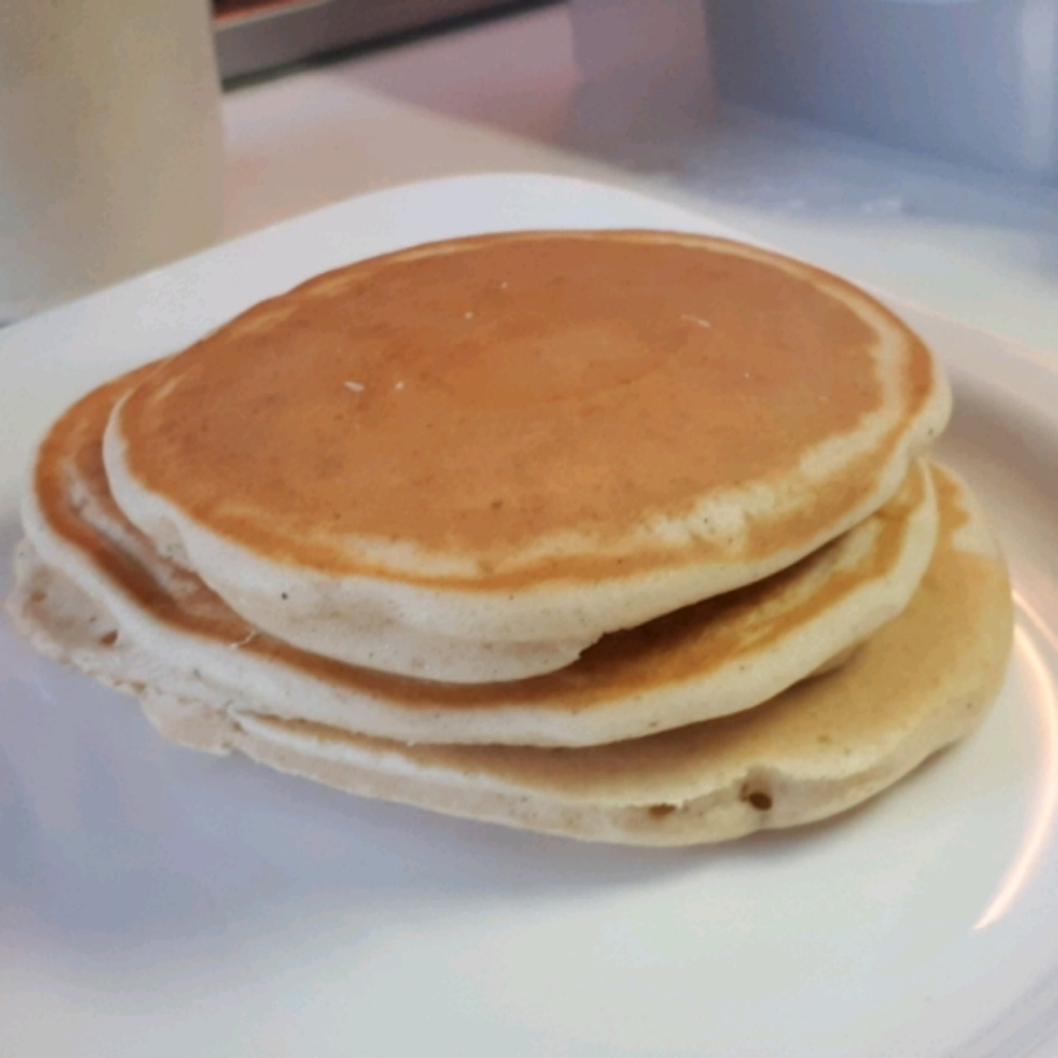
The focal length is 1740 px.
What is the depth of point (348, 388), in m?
0.251
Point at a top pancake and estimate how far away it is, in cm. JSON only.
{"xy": [522, 436], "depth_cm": 23.7}
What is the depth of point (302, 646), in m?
0.226
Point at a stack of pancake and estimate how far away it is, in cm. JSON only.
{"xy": [538, 542], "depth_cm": 22.2}
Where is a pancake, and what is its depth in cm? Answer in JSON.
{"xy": [642, 773], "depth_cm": 23.0}
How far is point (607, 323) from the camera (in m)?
0.261
